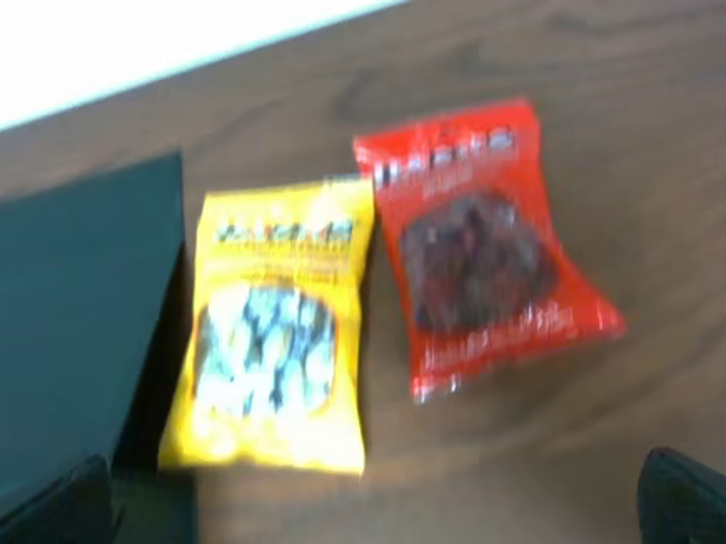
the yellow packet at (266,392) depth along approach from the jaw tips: 170 mm
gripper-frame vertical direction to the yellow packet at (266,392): down
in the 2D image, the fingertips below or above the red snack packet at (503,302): below
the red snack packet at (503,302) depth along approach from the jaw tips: 181 mm
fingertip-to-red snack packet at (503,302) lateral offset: right 69 mm
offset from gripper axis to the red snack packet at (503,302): right 69 mm, down 47 mm
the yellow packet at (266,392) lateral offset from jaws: left 55 mm
